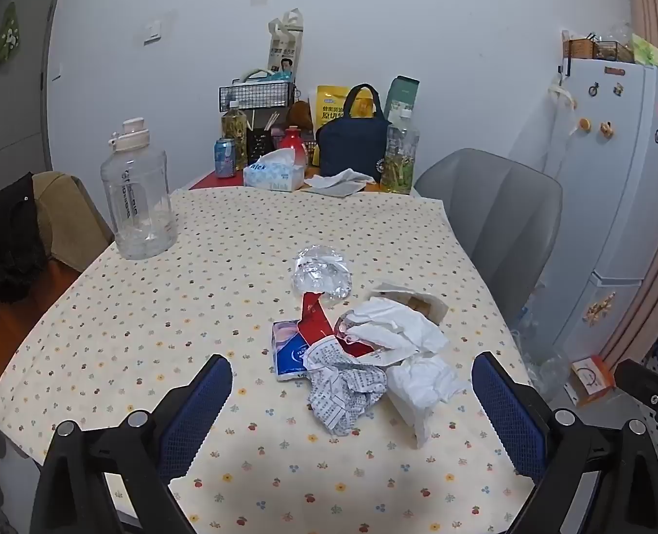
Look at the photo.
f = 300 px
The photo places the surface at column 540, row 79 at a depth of 86.2 cm.
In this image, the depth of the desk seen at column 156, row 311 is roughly 33.5 cm.
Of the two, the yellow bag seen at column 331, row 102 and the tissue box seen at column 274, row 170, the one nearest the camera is the tissue box.
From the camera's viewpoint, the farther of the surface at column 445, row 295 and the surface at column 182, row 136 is the surface at column 182, row 136.
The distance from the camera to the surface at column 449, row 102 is 99.0 cm.
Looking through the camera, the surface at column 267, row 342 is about 31.1 cm away.
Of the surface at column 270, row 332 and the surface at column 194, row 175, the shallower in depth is the surface at column 270, row 332.
